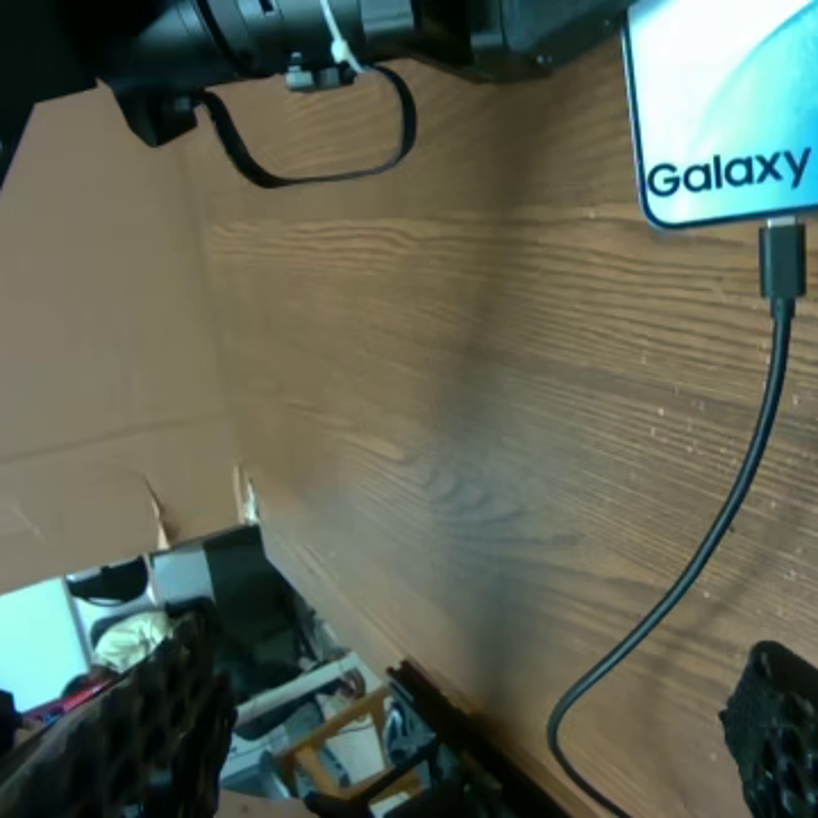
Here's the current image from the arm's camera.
- Under 30 centimetres from my fingertips to the phone? (Y/N)
- Y
